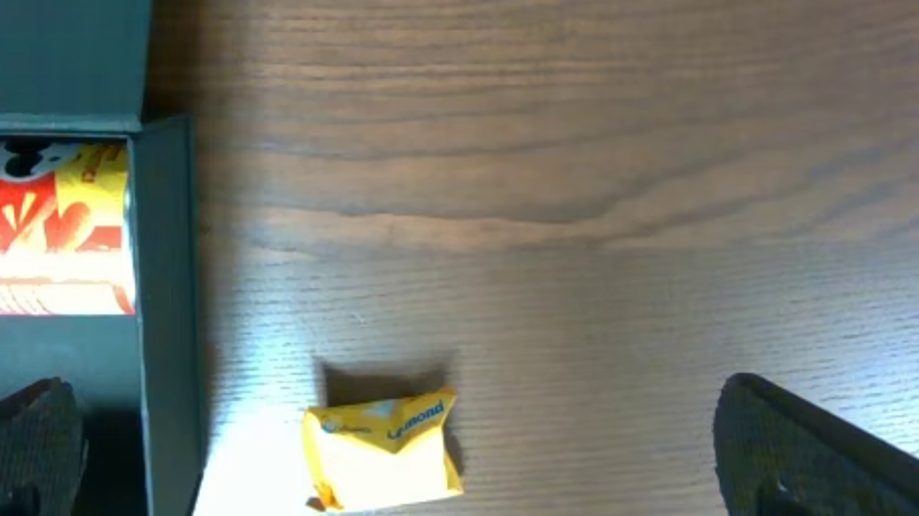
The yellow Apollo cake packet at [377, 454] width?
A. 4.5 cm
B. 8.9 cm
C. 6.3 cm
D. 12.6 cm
C.
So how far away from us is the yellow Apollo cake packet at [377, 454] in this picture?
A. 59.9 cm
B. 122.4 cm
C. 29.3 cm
C.
